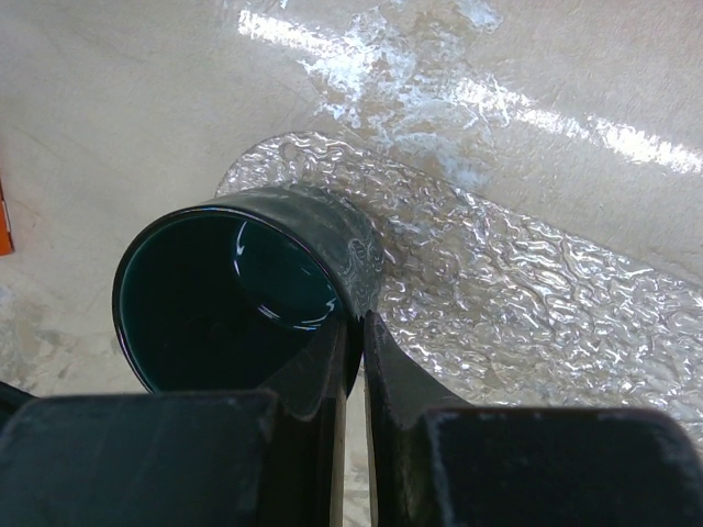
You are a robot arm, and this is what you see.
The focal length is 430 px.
How far from the camera would you say the spot at pixel (141,35) is? [mm] No need to be exact.

Approx. 225 mm.

How far from the camera would you say the spot at pixel (625,367) is? [mm] No need to be exact.

Approx. 215 mm.

How far from the camera would you say the spot at pixel (565,55) is? [mm] No need to be exact.

Approx. 187 mm.

How far from the camera would you say the spot at pixel (236,118) is? [mm] No need to be exact.

Approx. 225 mm.

How far from the camera would you say the spot at pixel (449,208) is? [mm] No need to be exact.

Approx. 214 mm.

How far from the camera would you say the spot at pixel (68,286) is? [mm] No need to be exact.

Approx. 279 mm.

